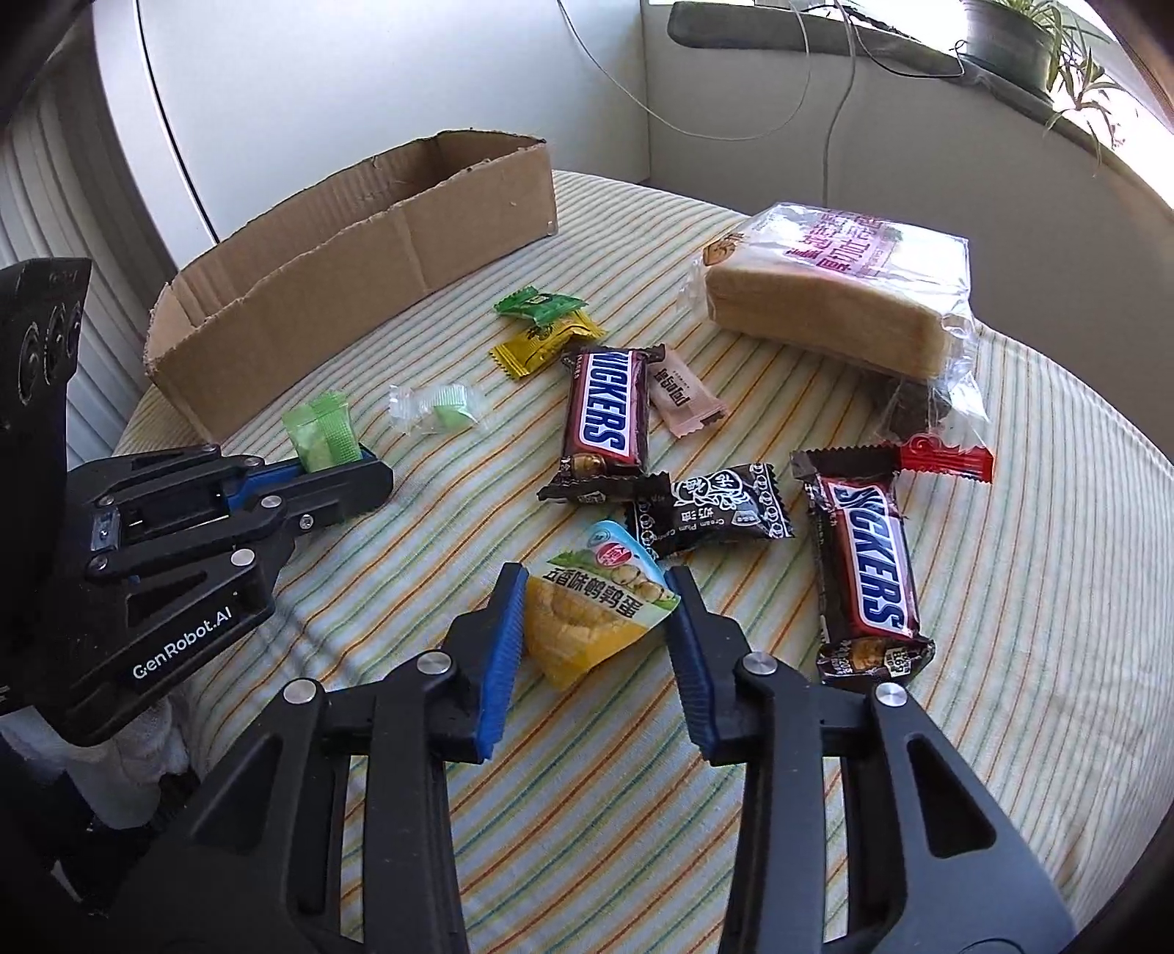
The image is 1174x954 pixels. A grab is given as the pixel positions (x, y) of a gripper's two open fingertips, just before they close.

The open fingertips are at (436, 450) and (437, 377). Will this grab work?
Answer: Yes

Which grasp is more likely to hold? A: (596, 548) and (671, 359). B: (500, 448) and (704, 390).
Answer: B

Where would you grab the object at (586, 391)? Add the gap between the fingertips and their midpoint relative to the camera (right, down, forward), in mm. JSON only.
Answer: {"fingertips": [[547, 421], [795, 474]], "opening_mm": 88, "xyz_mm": [27, -6, 150]}

